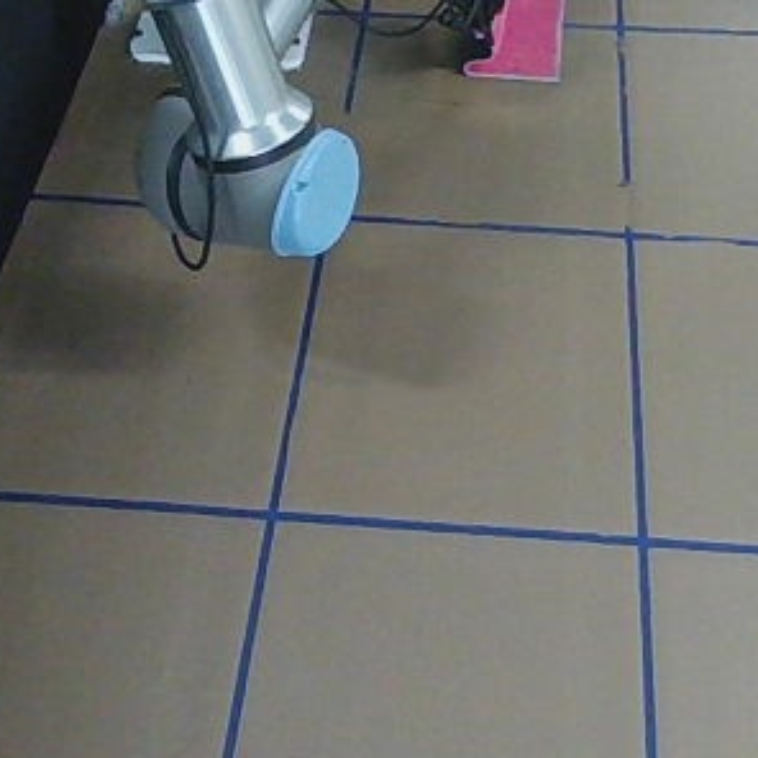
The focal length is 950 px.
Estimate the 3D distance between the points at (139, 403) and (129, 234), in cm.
24.9
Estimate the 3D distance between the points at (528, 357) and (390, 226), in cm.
25.9
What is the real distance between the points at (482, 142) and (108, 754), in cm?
84.9
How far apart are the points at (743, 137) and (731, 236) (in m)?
0.18
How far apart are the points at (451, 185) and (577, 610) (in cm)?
56.9
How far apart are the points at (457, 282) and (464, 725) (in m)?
0.50
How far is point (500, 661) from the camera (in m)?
0.94
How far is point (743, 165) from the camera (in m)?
1.30
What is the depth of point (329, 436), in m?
1.07
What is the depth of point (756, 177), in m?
1.29
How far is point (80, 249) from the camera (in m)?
1.22
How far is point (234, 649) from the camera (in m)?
0.94
